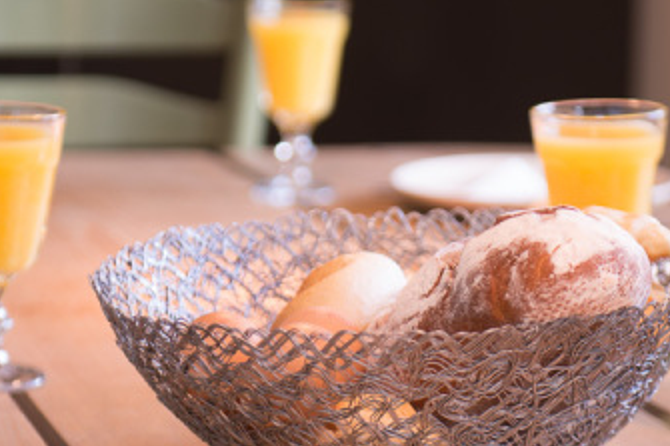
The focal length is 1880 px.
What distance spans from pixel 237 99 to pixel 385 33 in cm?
128

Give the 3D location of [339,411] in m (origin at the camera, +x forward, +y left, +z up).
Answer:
(0.73, 0.00, -0.07)

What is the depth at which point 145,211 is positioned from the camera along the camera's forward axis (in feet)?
4.77

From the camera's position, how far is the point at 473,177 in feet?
5.00

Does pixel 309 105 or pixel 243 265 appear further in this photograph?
pixel 309 105

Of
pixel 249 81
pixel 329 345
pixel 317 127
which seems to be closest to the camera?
pixel 329 345

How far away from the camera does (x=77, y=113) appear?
2073mm

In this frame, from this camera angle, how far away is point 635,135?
44.7 inches

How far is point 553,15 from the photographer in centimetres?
332

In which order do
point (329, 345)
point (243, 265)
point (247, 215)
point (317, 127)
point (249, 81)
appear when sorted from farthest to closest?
point (317, 127)
point (249, 81)
point (247, 215)
point (243, 265)
point (329, 345)

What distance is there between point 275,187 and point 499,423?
814 millimetres

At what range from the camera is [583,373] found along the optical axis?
74 cm

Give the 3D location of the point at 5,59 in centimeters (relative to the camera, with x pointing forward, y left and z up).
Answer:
(332, 58, 29)

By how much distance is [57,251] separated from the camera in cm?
132

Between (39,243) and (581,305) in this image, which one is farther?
(39,243)

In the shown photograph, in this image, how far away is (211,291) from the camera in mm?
927

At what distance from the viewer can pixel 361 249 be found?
39.8 inches

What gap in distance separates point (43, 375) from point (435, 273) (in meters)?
0.31

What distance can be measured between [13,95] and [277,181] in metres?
0.58

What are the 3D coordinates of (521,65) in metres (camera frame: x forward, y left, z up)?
(3.31, -0.33, 0.28)

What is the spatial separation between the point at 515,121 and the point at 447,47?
0.61ft

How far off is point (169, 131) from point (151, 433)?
3.98ft
